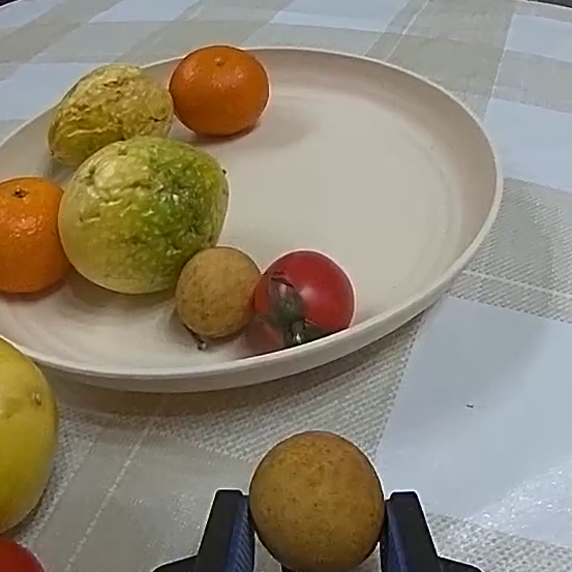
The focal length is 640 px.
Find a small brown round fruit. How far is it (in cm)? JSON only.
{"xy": [314, 503], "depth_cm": 11.3}
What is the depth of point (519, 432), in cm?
17.0
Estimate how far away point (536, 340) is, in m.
0.192
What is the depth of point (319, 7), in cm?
40.8
